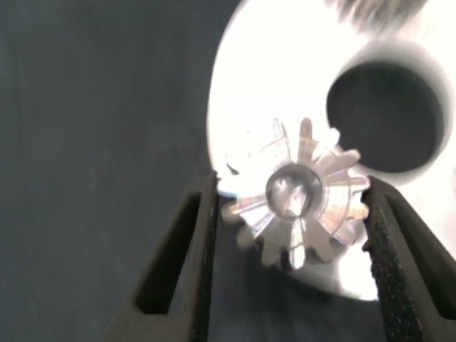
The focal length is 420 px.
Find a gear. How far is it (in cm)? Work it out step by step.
Position in the image: (293, 185)
Opposite edges: (254, 152), (340, 243)
Size in the image = sqrt((340 - 254)^2 + (243 - 152)^2) = 125 px
Physical size ≈ 3.4 cm
Depth = focal length * physical size / size in the image = 420 * 3.4 / 125 = 11.4 cm
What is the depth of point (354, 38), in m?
0.16
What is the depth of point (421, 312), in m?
0.08
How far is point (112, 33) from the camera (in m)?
0.16
